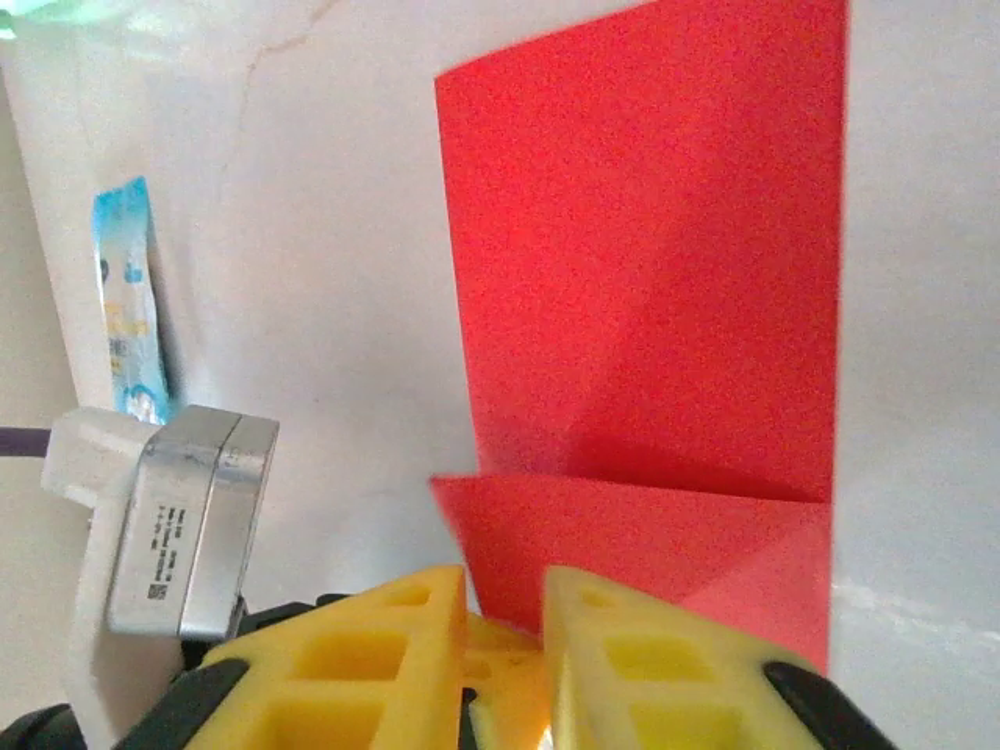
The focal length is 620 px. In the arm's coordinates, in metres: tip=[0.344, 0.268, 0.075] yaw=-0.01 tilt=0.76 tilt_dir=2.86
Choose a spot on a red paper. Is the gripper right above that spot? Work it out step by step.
Red paper: pixel (744, 561)
Where the gripper would land: (693, 468)
Gap right in the picture ≈ 0.014 m
Gap up in the picture ≈ -0.018 m
Picture right, in the arm's axes = (cos(yaw), sin(yaw)) = (cos(-0.01), sin(-0.01)) = (1.000, -0.010)
Picture up, in the arm's axes = (-sin(yaw), cos(yaw)) = (0.010, 1.000)
Move = gap right × picture right + gap up × picture up = 0.014 × (1.000, -0.010) + (-0.018) × (0.010, 1.000) = (0.014, -0.018) m
New position = tip + move = (0.344, 0.268) + (0.014, -0.018) = (0.358, 0.250) m
Distance to move = √(0.014² + (-0.018)²) = 0.023 m
Lined up (within 0.02 m)? 0.023 ≥ 0.02, so no
